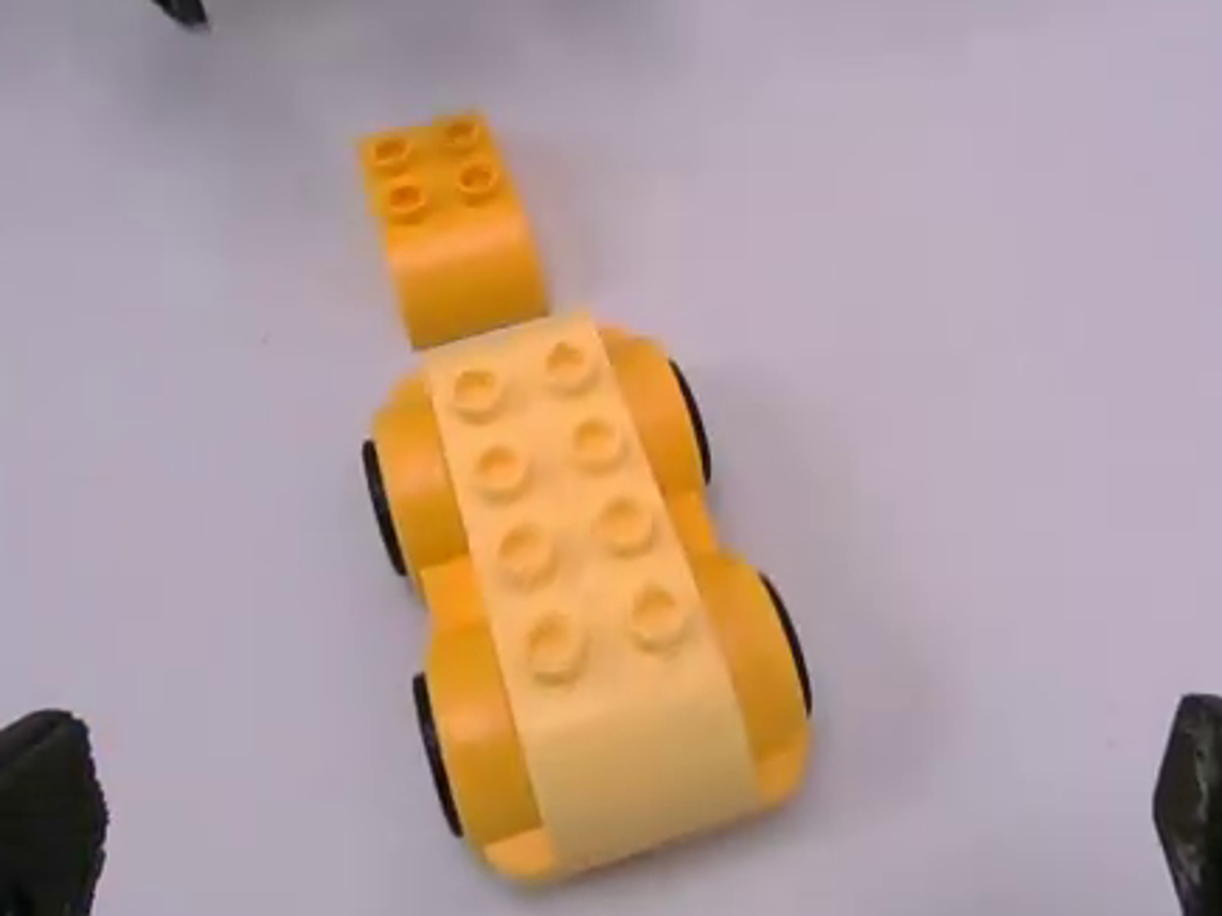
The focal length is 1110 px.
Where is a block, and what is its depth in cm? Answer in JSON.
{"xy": [450, 226], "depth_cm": 23.8}
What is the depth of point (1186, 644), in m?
0.201
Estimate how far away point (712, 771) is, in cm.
15.8
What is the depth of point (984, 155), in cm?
27.7
